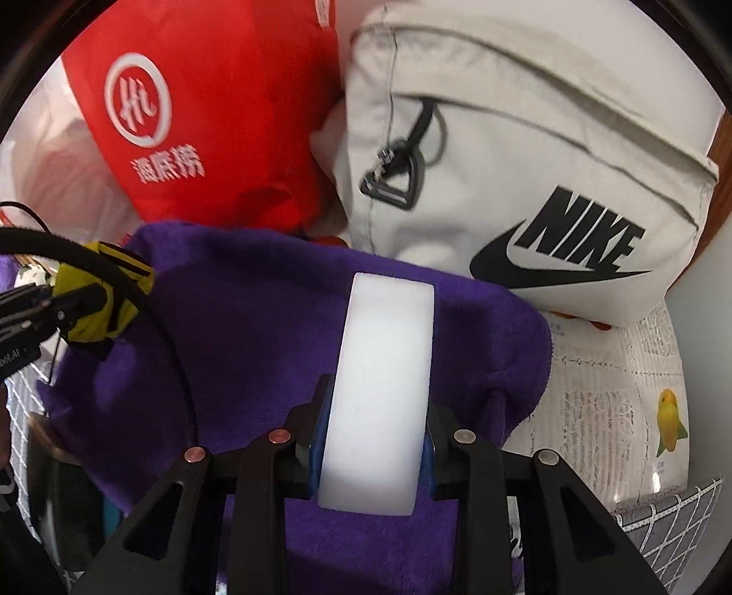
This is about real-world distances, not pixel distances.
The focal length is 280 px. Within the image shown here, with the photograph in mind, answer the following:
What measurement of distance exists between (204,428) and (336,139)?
213 mm

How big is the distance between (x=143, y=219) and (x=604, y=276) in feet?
1.437

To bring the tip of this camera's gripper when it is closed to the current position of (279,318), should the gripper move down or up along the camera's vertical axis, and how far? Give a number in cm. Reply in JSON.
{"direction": "up", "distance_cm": 3.1}

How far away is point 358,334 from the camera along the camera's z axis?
0.319 feet

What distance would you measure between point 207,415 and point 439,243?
0.182 metres

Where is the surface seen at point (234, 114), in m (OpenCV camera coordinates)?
(-0.081, -0.116, 0.121)

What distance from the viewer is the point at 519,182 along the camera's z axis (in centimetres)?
12.0

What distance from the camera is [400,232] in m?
0.161

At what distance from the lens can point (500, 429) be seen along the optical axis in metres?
0.122

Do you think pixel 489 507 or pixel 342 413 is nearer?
pixel 489 507

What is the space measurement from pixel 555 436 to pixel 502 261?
0.124 metres

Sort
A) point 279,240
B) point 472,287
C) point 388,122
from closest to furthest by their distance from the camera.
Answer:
point 388,122
point 472,287
point 279,240

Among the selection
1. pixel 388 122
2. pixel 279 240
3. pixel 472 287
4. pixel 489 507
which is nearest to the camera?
pixel 489 507

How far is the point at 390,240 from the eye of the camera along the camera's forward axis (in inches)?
6.65

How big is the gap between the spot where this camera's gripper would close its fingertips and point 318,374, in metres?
0.052

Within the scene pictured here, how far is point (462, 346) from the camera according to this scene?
0.158 metres

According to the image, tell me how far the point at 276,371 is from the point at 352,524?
0.104m

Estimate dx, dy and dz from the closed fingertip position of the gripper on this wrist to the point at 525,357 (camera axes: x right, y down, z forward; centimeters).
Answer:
(8.0, -1.2, 0.3)

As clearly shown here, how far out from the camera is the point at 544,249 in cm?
13.7

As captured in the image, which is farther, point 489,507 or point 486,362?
point 486,362

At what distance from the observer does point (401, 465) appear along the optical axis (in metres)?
0.081

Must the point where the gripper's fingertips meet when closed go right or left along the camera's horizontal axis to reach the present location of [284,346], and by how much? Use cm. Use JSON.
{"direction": "left", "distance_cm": 5.9}

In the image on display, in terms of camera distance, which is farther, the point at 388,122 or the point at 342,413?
the point at 388,122

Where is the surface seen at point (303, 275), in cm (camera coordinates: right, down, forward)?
(-4.7, -2.4, 18.6)

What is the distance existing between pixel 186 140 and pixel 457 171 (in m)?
0.178

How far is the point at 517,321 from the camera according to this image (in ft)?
0.483

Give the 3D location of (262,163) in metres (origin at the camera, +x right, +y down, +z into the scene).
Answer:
(-0.071, -0.095, 0.154)
